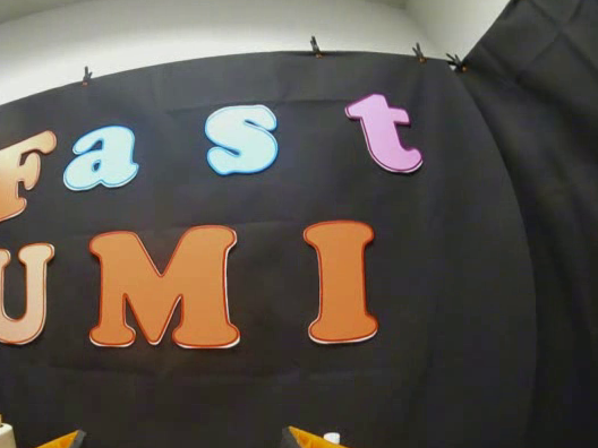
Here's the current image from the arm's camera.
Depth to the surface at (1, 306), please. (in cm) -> ~69.0 cm
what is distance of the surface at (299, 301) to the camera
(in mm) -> ~760 mm
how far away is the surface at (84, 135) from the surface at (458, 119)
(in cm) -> ~107.2 cm
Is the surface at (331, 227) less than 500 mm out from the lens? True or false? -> False
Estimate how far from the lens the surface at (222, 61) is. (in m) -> ~1.030 m
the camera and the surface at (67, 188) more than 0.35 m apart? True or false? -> True
